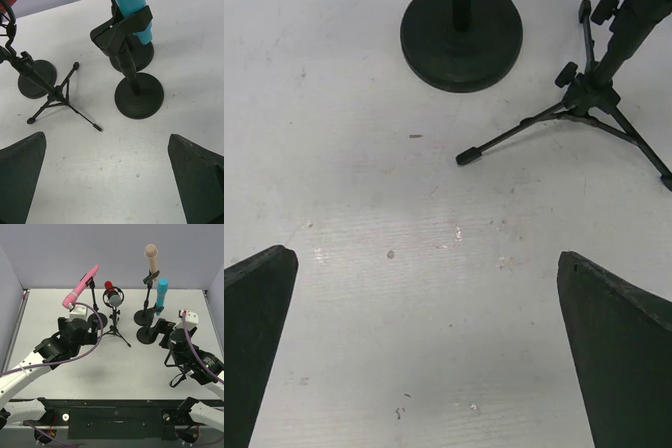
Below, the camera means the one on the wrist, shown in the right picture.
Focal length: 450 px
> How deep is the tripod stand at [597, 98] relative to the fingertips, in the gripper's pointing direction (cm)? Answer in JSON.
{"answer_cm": 20.5}
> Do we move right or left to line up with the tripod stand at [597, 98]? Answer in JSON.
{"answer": "right"}
